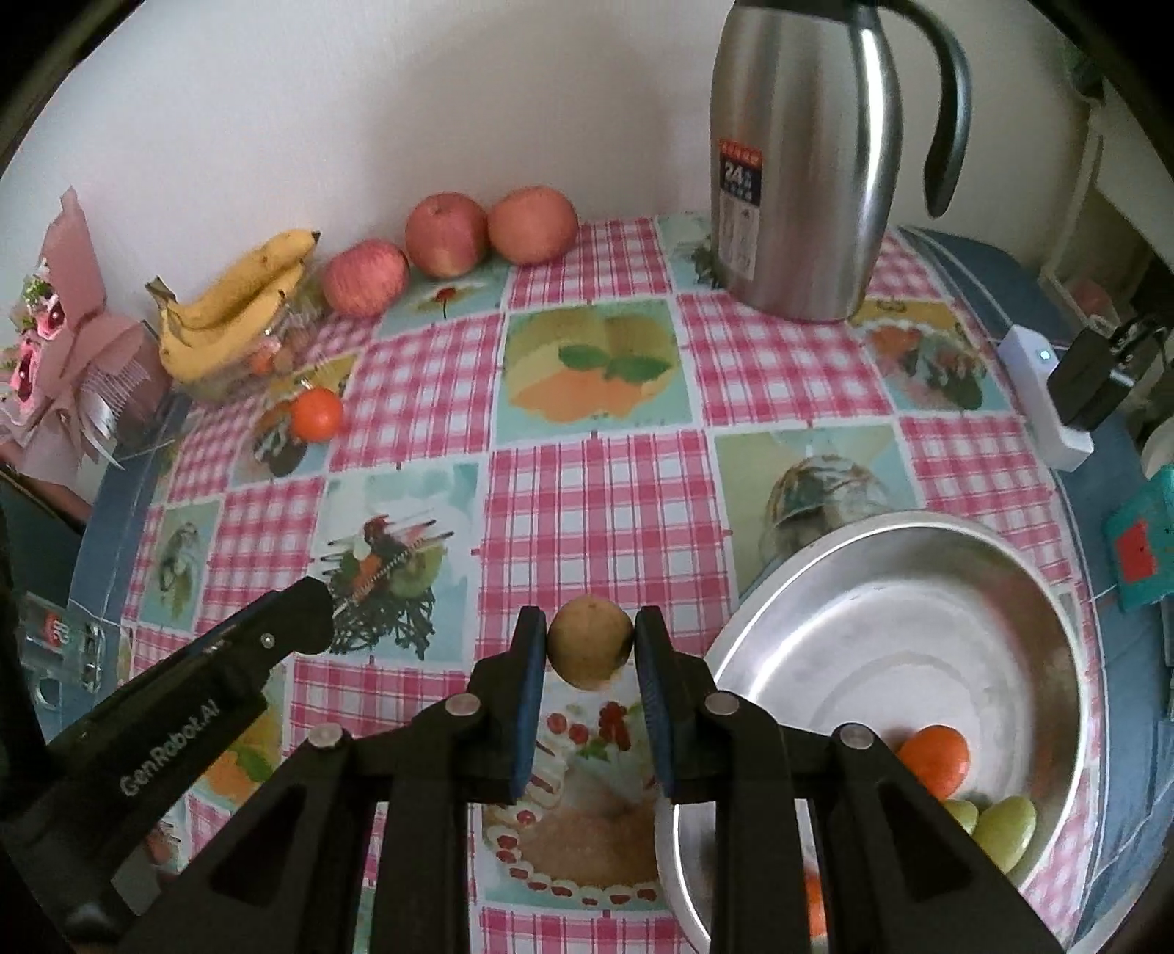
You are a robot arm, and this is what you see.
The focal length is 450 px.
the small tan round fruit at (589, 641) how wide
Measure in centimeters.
approx. 2.3 cm
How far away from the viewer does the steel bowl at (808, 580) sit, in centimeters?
approx. 17.1 cm
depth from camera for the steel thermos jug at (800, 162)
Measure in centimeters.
approx. 17.5 cm
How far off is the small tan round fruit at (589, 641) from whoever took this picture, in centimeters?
approx. 11.4 cm
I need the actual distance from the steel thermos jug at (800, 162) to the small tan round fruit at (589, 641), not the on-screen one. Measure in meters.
approx. 0.263 m
